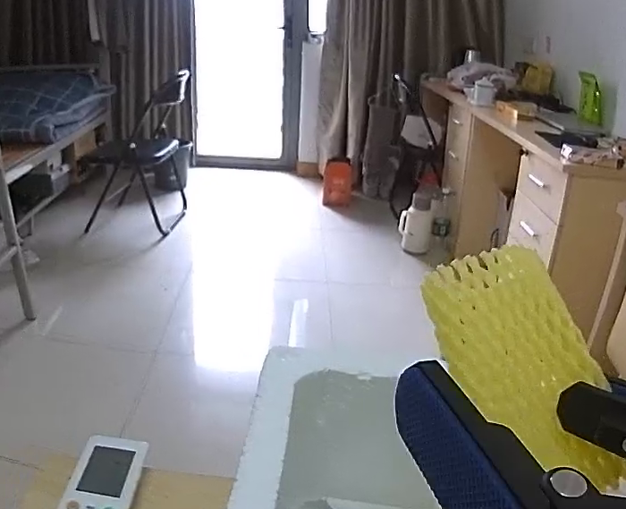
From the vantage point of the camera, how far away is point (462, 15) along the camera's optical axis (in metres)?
3.18

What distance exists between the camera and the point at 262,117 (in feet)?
11.78

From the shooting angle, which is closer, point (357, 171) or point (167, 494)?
point (167, 494)

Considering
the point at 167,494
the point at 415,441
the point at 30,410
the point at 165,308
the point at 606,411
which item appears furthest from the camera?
the point at 165,308

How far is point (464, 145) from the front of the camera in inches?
95.55

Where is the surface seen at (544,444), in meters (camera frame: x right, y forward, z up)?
(0.090, 0.186, -0.070)

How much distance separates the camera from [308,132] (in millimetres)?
3618

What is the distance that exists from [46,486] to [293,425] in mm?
213

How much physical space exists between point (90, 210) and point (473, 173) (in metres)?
1.94

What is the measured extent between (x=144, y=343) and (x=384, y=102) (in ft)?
6.57

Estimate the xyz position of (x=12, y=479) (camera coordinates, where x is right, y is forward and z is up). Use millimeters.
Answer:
(-706, 1146, -585)

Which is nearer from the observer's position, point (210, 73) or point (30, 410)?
point (30, 410)

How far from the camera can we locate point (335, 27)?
3.22 meters

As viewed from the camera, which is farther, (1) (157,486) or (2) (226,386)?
(2) (226,386)

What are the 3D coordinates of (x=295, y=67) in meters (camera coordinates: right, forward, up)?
(-0.082, 3.464, 1.208)

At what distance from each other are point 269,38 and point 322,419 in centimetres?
344.6

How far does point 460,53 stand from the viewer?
3243 millimetres

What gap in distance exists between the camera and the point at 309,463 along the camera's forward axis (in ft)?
0.93

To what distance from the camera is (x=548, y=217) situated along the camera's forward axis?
5.272ft

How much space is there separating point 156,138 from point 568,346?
273.0cm

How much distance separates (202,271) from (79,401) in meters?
0.93

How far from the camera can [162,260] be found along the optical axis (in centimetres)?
235.3

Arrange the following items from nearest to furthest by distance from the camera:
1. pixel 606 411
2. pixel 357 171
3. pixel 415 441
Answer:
pixel 415 441
pixel 606 411
pixel 357 171
